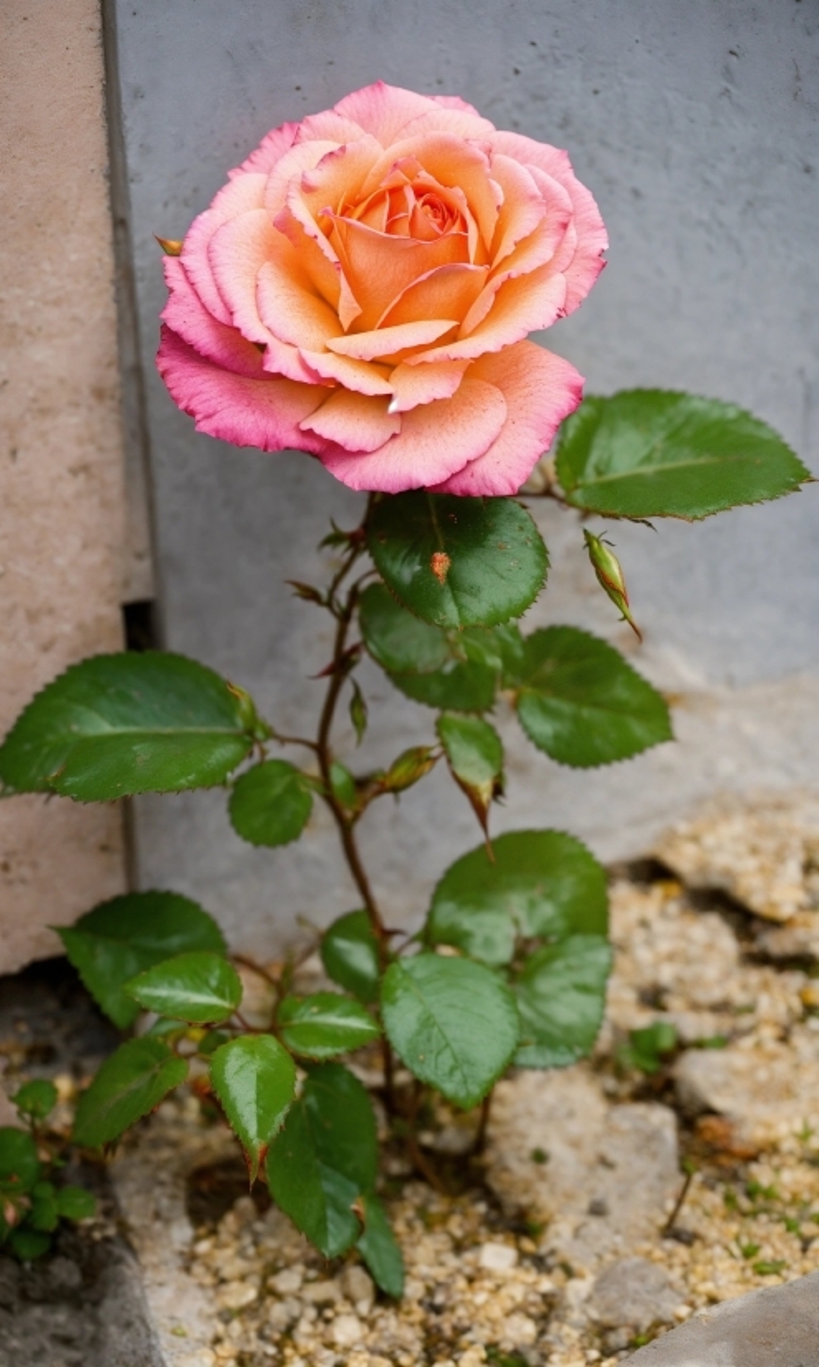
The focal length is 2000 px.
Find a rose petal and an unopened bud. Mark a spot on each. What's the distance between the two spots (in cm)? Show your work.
Rose petal: at (427, 442), depth ≈ 43.6 cm
Unopened bud: at (611, 576), depth ≈ 44.0 cm
Offset in the image plane ≈ 5.0 cm
Depth offset = 44.0 - 43.6 = 0.4 cm
Distance = √(offset in the image plane² + depth offset²) = √(5.0² + 0.4²) = 5.0 cm
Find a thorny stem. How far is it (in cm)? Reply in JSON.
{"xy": [325, 777], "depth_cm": 51.2}
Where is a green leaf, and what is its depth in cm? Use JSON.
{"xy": [670, 455], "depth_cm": 50.5}
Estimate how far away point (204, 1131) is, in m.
0.58
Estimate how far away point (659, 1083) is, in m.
0.60
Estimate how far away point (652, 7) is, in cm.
51.9
